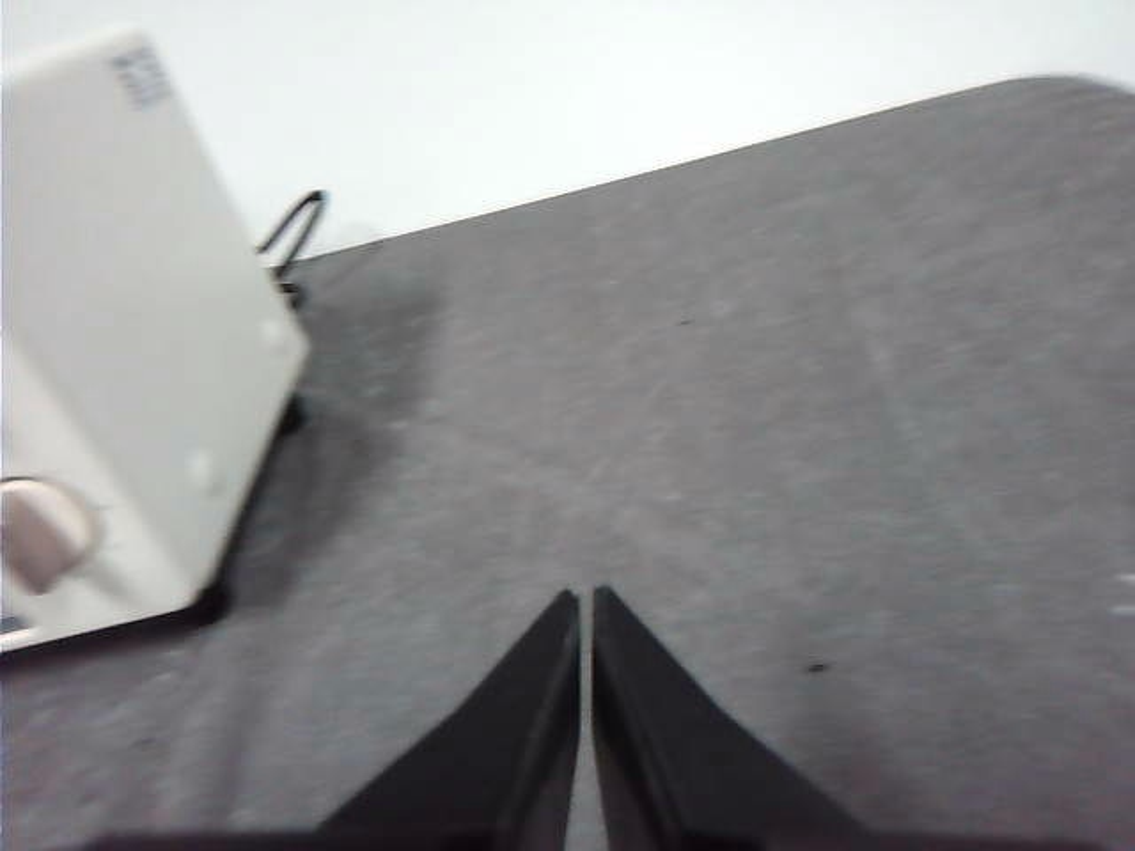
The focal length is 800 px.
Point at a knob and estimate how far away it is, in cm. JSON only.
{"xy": [48, 522], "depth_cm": 26.1}
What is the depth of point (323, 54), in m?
0.611
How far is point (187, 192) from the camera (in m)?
0.362
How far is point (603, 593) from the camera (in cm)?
11.9
